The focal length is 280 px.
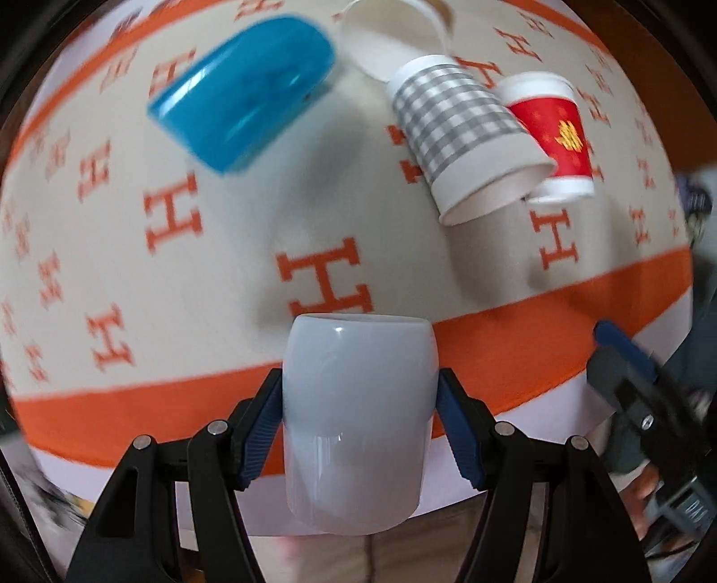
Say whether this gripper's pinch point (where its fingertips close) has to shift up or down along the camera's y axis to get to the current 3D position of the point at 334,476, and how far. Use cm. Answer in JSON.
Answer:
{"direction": "down", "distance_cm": 2.7}

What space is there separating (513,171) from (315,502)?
0.152m

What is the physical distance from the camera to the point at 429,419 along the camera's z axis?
0.098m

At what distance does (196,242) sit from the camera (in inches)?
5.67

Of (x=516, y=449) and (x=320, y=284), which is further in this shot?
(x=320, y=284)

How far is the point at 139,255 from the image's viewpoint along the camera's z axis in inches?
5.52

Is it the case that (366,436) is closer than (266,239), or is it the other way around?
(366,436)

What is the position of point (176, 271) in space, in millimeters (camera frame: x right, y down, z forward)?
(-112, -20, 144)

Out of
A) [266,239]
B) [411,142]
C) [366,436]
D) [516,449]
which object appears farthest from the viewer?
[266,239]

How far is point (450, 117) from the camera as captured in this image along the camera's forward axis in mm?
97

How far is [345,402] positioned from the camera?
85mm

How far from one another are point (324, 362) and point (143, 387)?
0.156 metres

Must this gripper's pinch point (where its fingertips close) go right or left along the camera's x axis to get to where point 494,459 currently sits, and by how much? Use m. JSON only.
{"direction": "right", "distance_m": 0.039}

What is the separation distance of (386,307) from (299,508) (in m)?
0.113

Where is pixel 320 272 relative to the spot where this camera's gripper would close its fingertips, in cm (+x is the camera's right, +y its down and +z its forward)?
(-2.0, -5.2, 2.0)

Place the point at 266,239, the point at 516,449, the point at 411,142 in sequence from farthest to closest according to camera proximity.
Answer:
the point at 266,239 > the point at 411,142 > the point at 516,449

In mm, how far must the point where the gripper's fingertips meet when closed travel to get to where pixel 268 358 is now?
55

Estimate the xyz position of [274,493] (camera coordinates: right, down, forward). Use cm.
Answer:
(-5.9, 13.5, 15.7)

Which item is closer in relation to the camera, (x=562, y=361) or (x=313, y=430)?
(x=313, y=430)

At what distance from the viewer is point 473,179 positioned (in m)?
0.098

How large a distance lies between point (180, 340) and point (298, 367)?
10.4cm

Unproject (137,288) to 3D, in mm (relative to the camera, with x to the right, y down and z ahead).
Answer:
(-147, -11, 141)

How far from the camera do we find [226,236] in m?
0.145

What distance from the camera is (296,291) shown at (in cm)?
15.0

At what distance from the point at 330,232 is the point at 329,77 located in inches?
4.65

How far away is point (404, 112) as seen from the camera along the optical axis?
0.117 meters

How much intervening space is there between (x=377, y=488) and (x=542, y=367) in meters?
0.154
